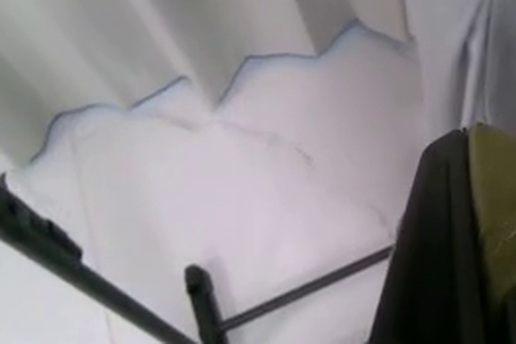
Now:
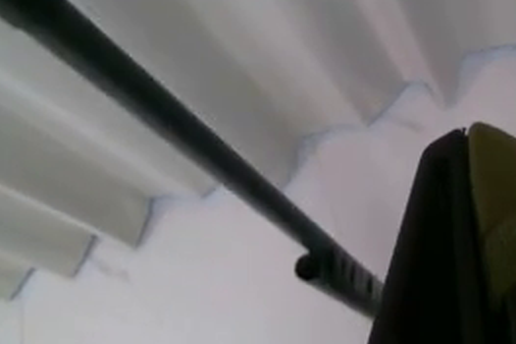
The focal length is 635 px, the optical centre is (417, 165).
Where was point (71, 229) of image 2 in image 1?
out of view
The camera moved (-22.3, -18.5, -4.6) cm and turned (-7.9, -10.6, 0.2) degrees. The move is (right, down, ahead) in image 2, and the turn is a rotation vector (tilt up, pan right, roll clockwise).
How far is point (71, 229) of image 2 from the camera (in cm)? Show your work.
Same point in image 1: out of view, so can't triangulate
Depth ~ 139.7 cm
